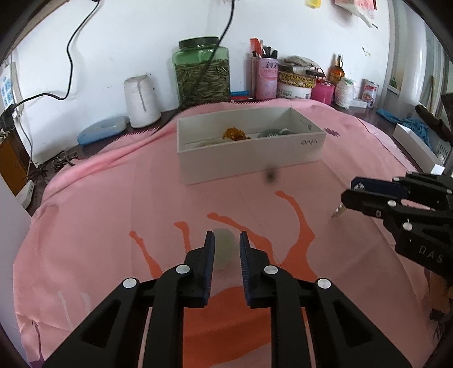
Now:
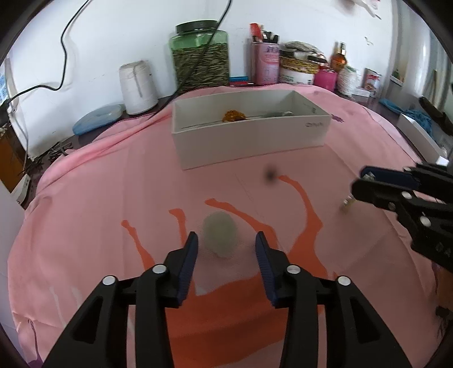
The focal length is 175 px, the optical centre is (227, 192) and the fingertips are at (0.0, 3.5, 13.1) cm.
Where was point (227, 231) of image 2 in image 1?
[227, 244]
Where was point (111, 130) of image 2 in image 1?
[117, 143]
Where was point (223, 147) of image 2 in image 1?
[224, 164]
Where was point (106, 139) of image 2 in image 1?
[113, 152]
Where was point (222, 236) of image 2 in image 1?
[222, 248]
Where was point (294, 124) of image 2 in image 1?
[290, 143]
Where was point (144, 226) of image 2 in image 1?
[151, 236]
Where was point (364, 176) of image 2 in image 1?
[354, 187]
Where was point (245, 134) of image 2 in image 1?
[245, 153]
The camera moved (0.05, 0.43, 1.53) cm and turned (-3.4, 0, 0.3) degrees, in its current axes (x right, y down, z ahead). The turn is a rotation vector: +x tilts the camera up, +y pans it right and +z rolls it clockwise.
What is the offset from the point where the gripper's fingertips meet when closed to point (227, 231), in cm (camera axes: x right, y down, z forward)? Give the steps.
In image 1: (227, 244)
Lens distortion: small
With the camera's turn undone = (227, 244) rotated by (3.4, 0, -0.3) degrees = (227, 233)
Disparity in y = 233 - 231 = 2 px, too small to triangulate
Estimated depth ≈ 13.6 cm
Right of the camera = (x - centre x) × depth / focal length = (227 - 227) × 13.6 / 175 = 0.0 cm
Down from the camera = (y - centre y) × depth / focal length = (231 - 192) × 13.6 / 175 = 3.0 cm
From the fingertips = (right, down, depth) - fingertips = (0.0, 3.0, 13.6) - (0.0, 3.5, 13.1) = (0.0, -0.5, 0.5) cm
Between the fingers? maybe
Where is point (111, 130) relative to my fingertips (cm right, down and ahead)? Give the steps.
In image 1: (117, 143)
Lens distortion: too large to triangulate
Estimated depth ≈ 23.2 cm
Right of the camera ≈ -19.4 cm
Down from the camera ≈ -10.4 cm
From the fingertips = (right, down, depth) - fingertips = (-19.4, -10.4, 23.2) - (0.0, 3.5, 13.1) = (-19.4, -13.9, 10.1) cm
Between the fingers? no
